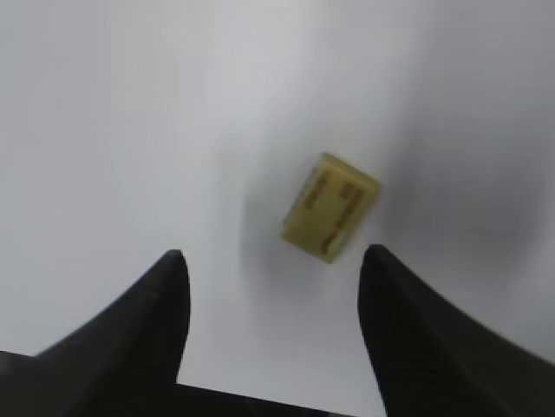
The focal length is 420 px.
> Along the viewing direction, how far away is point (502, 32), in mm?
about 126 mm
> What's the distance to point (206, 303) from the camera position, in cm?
about 17.4 cm
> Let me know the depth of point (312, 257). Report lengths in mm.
about 160 mm
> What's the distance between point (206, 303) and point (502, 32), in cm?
about 14.1 cm
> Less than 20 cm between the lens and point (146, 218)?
yes
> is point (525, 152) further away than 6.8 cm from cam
yes
